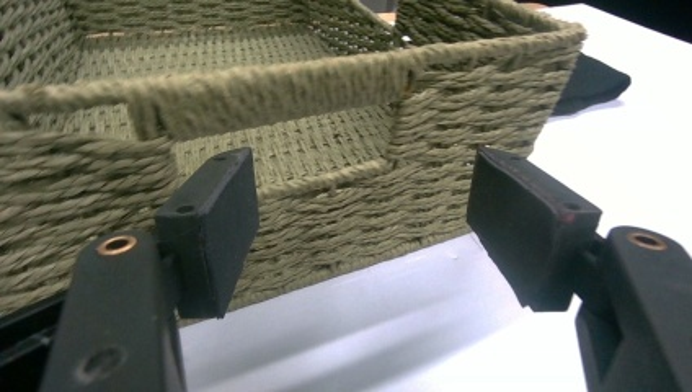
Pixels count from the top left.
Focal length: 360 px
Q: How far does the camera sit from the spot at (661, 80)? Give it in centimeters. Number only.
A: 41.9
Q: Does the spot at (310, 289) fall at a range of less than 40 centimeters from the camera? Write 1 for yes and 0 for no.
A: 1
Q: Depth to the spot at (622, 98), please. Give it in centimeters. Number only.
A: 37.7
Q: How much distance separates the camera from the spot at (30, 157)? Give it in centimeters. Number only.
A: 9.5
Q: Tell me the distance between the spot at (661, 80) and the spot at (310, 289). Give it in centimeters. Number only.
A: 49.4
